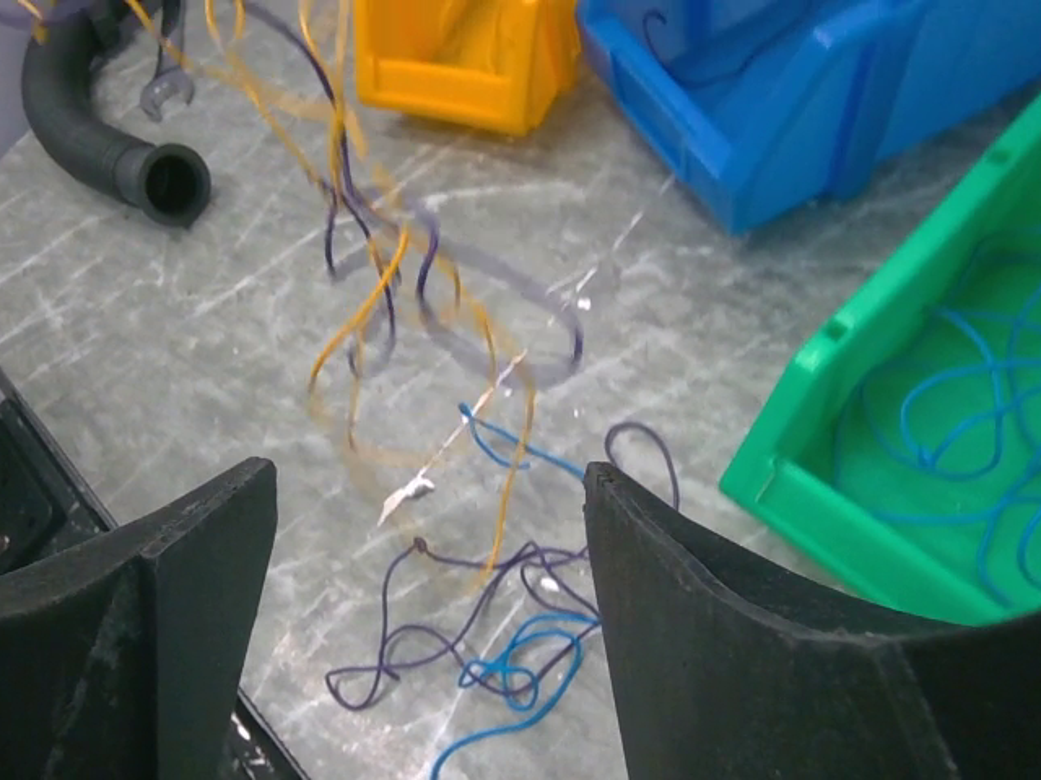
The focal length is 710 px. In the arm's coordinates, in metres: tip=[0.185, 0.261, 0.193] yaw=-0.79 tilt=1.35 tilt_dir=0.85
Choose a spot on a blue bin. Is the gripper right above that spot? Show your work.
Blue bin: at (830, 82)
Going straight down, the gripper lands at: (576, 612)
Gap right in the image ≈ 0.129 m
Gap up in the image ≈ 0.180 m
Image right, in the arm's axes = (cos(yaw), sin(yaw)) = (cos(-0.79), sin(-0.79)) = (0.704, -0.710)
Image up, in the arm's axes = (-sin(yaw), cos(yaw)) = (0.710, 0.704)
Move = gap right × image right + gap up × image up = 0.129 × (0.704, -0.710) + 0.180 × (0.710, 0.704) = (0.219, 0.035) m
Goal = tip + move = (0.185, 0.261) + (0.219, 0.035) = (0.404, 0.296) m
Distance to move = √(0.219² + 0.035²) = 0.222 m
Lined up (within 0.02 m)? 0.222 ≥ 0.02, so no
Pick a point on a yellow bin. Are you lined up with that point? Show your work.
Yellow bin: at (457, 80)
Going straight down, the gripper lands at: (576, 612)
Gap right in the image ≈ -0.036 m
Gap up in the image ≈ 0.285 m
Image right, in the arm's axes = (cos(yaw), sin(yaw)) = (cos(-0.79), sin(-0.79)) = (0.704, -0.710)
Image up, in the arm's axes = (-sin(yaw), cos(yaw)) = (0.710, 0.704)
Move = gap right × image right + gap up × image up = -0.036 × (0.704, -0.710) + 0.285 × (0.710, 0.704) = (0.177, 0.226) m
Goal = tip + move = (0.185, 0.261) + (0.177, 0.226) = (0.362, 0.487) m
Distance to move = √(0.177² + 0.226²) = 0.287 m
Lined up (within 0.02 m)? 0.287 ≥ 0.02, so no
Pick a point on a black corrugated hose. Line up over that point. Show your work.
Black corrugated hose: at (155, 177)
Going straight down, the gripper lands at: (576, 612)
Gap right in the image ≈ -0.246 m
Gap up in the image ≈ 0.280 m
Image right, in the arm's axes = (cos(yaw), sin(yaw)) = (cos(-0.79), sin(-0.79)) = (0.704, -0.710)
Image up, in the arm's axes = (-sin(yaw), cos(yaw)) = (0.710, 0.704)
Move = gap right × image right + gap up × image up = -0.246 × (0.704, -0.710) + 0.280 × (0.710, 0.704) = (0.026, 0.372) m
Goal = tip + move = (0.185, 0.261) + (0.026, 0.372) = (0.211, 0.633) m
Distance to move = √(0.026² + 0.372²) = 0.373 m
Lined up before moving (within 0.02 m)? 0.373 ≥ 0.02, so no
